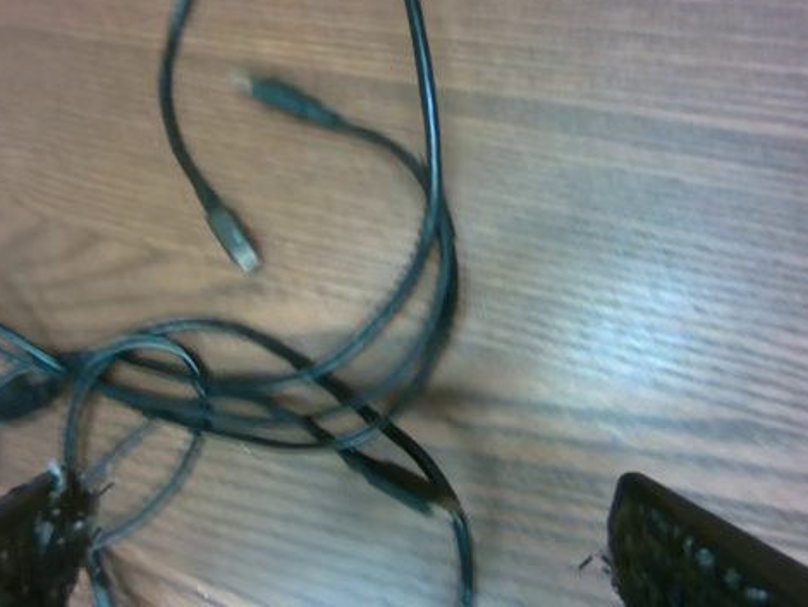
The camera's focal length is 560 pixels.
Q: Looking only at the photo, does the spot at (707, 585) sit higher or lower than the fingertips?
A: Lower.
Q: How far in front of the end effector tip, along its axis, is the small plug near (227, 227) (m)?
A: 0.148 metres.
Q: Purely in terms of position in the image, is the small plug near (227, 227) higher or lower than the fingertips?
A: Higher.
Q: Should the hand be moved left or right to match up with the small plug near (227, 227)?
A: Left.
